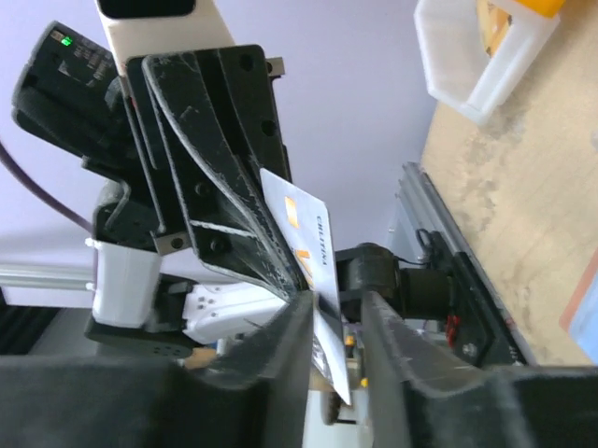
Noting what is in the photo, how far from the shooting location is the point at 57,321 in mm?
3975

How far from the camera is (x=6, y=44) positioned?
0.591 m

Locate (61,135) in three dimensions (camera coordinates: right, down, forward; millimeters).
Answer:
(-141, -53, 257)

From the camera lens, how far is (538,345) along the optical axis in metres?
0.327

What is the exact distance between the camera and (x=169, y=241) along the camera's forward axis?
216mm

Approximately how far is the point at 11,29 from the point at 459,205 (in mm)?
634

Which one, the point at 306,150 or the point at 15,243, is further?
the point at 15,243

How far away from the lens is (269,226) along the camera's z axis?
6.58 inches

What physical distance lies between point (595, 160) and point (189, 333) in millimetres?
440

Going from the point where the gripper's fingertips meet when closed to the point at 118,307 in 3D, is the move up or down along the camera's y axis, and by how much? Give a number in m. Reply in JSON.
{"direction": "down", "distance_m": 0.060}

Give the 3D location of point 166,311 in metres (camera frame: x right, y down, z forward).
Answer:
(-0.155, 0.104, 0.496)

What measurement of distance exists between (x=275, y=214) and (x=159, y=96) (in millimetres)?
72

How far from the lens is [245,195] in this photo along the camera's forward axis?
0.172m

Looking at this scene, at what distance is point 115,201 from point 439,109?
0.465 m

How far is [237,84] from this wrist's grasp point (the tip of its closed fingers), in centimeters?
11.0

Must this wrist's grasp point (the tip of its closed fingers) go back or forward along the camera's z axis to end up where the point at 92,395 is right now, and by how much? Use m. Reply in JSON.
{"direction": "back", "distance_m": 0.107}

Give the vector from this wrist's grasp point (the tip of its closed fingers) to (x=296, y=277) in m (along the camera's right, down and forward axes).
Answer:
(-0.015, -0.007, 0.011)

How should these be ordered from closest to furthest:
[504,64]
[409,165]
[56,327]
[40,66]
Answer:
[40,66], [504,64], [409,165], [56,327]

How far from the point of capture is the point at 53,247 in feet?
2.680

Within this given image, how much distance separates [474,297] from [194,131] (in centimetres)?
37.0

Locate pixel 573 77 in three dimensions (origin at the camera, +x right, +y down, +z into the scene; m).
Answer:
(0.222, -0.120, 0.306)

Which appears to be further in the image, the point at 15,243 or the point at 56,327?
the point at 56,327

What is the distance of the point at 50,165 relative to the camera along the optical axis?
703 mm

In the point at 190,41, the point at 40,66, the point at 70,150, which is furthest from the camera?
the point at 70,150

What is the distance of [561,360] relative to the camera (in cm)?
29.8

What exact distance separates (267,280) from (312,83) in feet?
1.683

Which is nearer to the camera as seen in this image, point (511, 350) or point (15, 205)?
point (511, 350)
